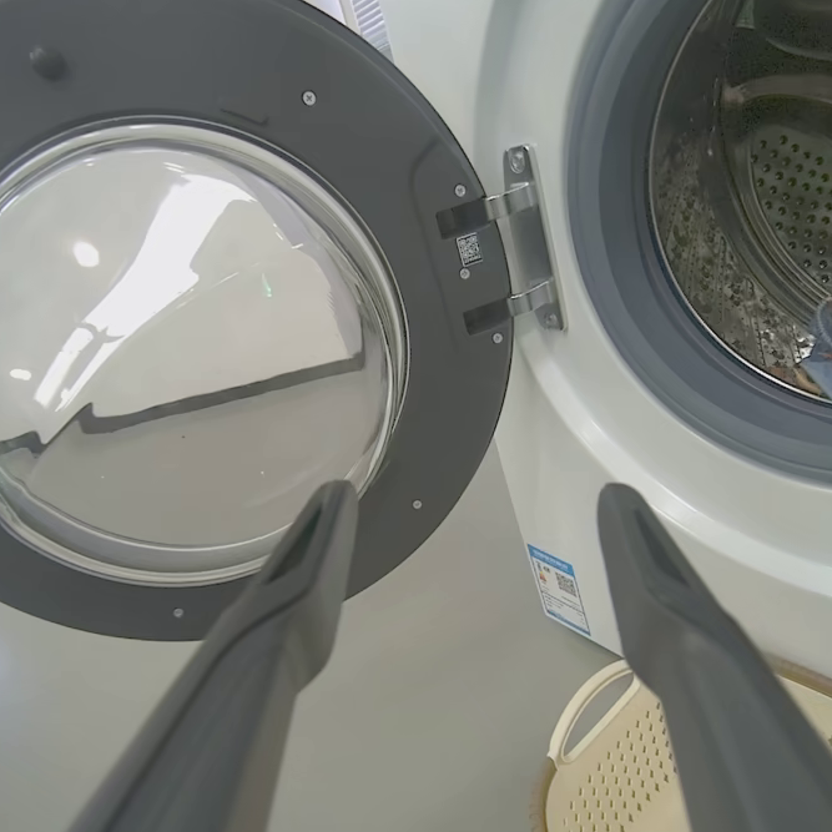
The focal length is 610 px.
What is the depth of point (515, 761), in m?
0.61
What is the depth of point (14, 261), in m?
0.34
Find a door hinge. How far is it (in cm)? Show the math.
Pixel: (524, 238)
Edge pixels: (504, 153), (534, 312)
Apparent span = √((534 - 504)² + (312 - 153)²) = 162 px
Physical span ≈ 11.8 cm
Depth = focal length · physical span / apparent span = 610 · 11.8 / 162 = 44.4 cm
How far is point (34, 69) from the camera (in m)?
0.34
